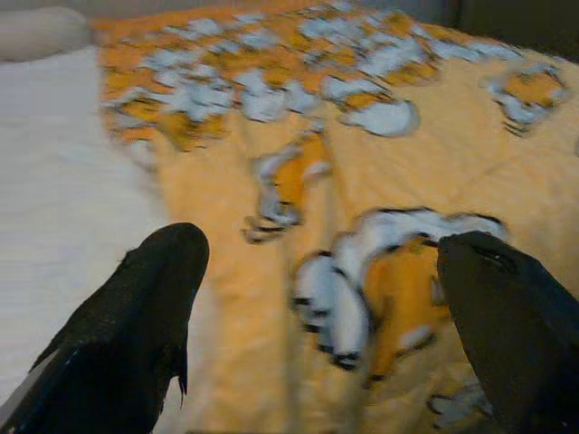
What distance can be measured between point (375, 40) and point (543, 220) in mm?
701

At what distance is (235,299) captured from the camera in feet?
1.079

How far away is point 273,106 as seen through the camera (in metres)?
0.650

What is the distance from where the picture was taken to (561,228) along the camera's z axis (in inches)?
17.19

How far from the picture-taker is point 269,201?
0.425 metres

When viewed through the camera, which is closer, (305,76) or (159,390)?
(159,390)

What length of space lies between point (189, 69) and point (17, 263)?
0.581 m

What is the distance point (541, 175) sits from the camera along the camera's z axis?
489 mm

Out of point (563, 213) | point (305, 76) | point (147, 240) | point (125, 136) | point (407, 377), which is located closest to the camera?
point (147, 240)

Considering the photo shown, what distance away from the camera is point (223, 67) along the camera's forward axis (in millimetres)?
836

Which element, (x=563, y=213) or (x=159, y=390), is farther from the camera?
(x=563, y=213)

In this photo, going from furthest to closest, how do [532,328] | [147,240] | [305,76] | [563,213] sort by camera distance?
[305,76] → [563,213] → [147,240] → [532,328]

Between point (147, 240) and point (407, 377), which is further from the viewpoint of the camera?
point (407, 377)

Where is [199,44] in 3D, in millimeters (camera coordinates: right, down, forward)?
(-265, -477, 997)

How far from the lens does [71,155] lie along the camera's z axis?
59.4 centimetres

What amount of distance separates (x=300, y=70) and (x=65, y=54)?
0.691m

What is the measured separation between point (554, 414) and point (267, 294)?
0.926ft

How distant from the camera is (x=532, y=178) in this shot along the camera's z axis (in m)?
0.484

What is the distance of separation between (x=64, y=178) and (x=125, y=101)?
0.766ft

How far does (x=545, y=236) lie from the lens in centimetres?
42.6

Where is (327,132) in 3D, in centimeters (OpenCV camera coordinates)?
(4.8, -13.3, 56.6)

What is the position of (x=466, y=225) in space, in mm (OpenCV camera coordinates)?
(197, 8, 423)

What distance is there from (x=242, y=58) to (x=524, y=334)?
93.5 centimetres
